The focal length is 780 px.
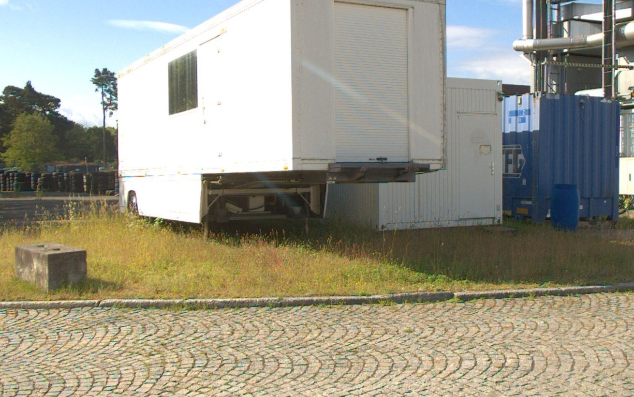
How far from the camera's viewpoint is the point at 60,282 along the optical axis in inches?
382

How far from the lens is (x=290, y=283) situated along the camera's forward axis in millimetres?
9760

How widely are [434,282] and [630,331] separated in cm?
283

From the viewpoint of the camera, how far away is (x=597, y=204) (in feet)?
56.6

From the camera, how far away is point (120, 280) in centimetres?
1025

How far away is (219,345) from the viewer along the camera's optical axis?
7.11 meters

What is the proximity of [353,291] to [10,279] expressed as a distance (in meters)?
4.58

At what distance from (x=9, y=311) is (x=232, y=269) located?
278 centimetres

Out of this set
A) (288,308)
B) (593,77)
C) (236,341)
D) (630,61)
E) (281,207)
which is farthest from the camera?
(593,77)

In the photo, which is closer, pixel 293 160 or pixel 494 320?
pixel 494 320

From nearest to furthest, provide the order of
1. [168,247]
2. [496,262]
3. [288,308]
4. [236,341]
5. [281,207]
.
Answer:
[236,341]
[288,308]
[496,262]
[168,247]
[281,207]

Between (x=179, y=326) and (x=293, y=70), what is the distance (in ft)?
12.1

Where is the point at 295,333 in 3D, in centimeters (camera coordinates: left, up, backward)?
(21, -124, -759)

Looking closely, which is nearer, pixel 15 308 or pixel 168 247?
pixel 15 308

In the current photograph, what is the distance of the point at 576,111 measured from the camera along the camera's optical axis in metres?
16.9

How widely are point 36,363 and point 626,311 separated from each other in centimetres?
594

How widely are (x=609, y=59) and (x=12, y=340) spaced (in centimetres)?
1905

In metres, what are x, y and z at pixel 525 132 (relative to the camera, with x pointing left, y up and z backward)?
(-4.54, 1.35, -16.73)

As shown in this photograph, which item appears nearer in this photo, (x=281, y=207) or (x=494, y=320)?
(x=494, y=320)

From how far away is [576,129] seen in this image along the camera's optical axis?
55.5 feet

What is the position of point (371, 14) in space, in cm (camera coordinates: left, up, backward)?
(-75, 242, -1074)

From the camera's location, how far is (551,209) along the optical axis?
1653 cm

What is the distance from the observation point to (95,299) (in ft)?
30.7
